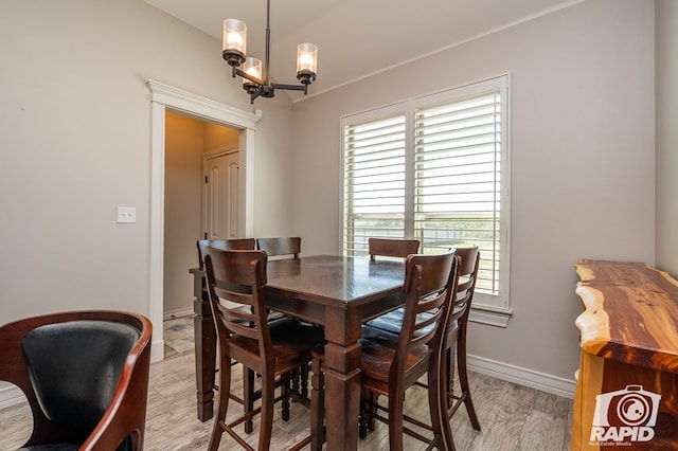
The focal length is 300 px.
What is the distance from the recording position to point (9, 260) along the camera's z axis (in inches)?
75.5

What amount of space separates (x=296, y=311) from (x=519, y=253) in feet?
5.90

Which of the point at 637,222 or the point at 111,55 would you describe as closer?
the point at 637,222

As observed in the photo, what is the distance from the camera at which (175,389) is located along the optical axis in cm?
211

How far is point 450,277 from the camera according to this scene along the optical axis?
127 cm

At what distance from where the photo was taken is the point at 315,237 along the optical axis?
11.7 ft

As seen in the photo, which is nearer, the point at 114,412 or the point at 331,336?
the point at 114,412

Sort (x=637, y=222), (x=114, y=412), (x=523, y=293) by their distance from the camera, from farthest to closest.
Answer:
(x=523, y=293)
(x=637, y=222)
(x=114, y=412)

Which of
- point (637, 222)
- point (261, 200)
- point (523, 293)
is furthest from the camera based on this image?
point (261, 200)

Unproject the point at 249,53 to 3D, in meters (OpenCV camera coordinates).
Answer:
(-0.96, -1.85, 3.24)

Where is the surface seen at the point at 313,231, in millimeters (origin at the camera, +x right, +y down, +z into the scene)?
(-310, 70, 3594)

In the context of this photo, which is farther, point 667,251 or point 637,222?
point 637,222

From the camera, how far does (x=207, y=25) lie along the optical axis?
9.30 ft

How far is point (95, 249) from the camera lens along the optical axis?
89.0 inches

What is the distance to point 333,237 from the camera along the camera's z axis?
3.39 metres

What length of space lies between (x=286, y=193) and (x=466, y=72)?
7.50 ft

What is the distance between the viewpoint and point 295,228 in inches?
149

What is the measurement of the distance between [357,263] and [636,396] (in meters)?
1.60

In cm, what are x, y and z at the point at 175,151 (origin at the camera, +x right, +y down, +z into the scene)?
(-211, -95, 388)

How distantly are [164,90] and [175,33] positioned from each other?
1.93 ft

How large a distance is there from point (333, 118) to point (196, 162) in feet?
6.74

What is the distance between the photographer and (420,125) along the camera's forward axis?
107 inches

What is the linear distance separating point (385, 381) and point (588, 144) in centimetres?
203
